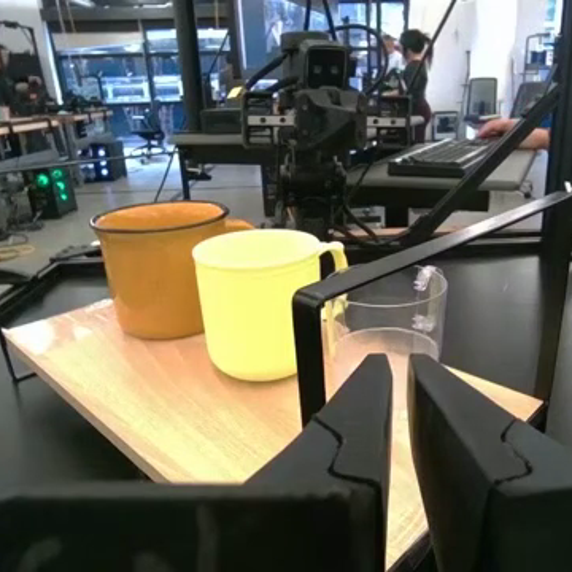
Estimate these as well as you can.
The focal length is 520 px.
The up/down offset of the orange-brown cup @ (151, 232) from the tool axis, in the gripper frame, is 0.038 m down.
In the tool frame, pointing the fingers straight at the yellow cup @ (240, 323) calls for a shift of 0.084 m left and 0.081 m down.
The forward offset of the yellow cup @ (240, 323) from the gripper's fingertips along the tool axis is 0.216 m.
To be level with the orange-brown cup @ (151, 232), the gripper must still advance 0.292 m.
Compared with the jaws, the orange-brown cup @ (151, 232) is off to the left.
